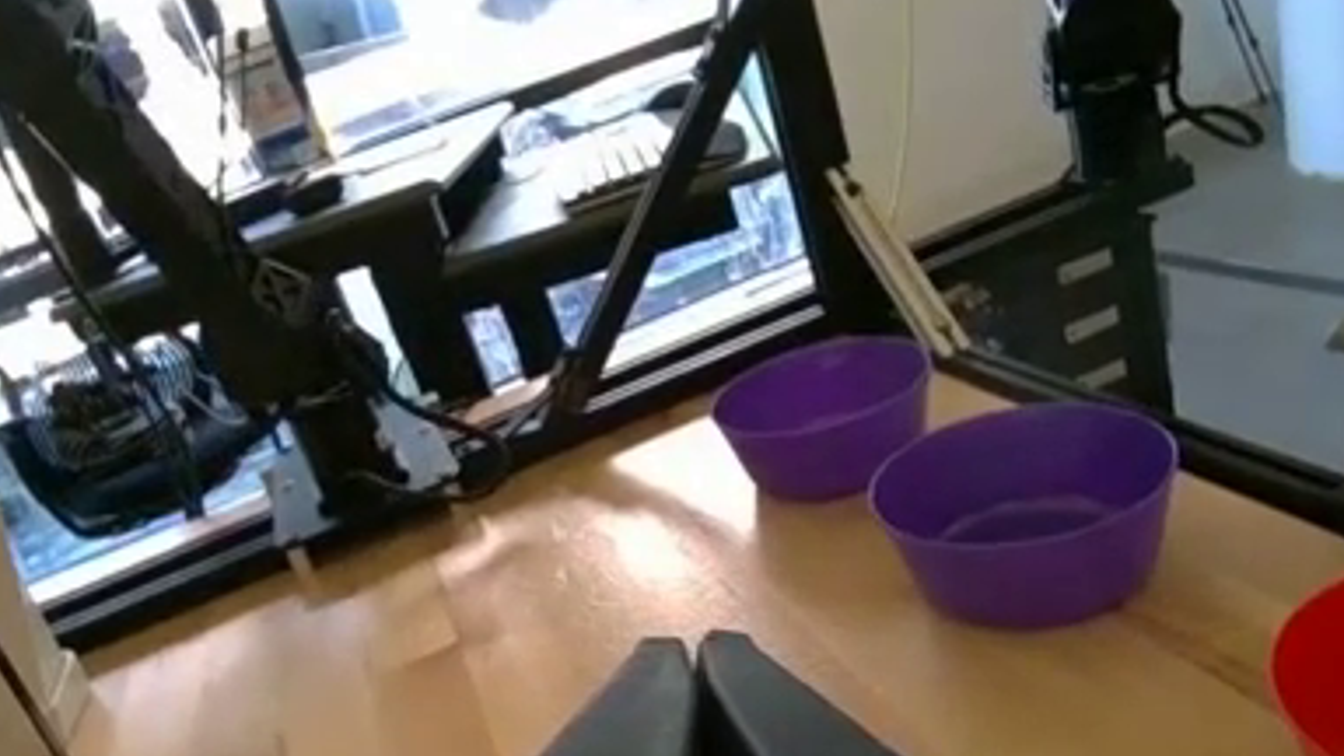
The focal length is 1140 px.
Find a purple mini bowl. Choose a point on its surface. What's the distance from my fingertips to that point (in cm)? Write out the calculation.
Where the fingertips would meet: pixel (693, 682), depth ~ 11.0 cm
Purple mini bowl: pixel (1023, 495), depth ~ 51.6 cm
Forward = object depth - fingertip depth = 51.6 - 11.0 = 40.6 cm
Right of the fingertips ~ 18.9 cm
Down from the fingertips ~ -1.4 cm
Distance = sqrt(forward**2 + right**2 + down**2) = sqrt(40.6**2 + 18.9**2 + (-1.4)**2) = 44.8 cm
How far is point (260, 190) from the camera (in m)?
1.359
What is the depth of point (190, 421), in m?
2.740
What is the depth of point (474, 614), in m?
0.619
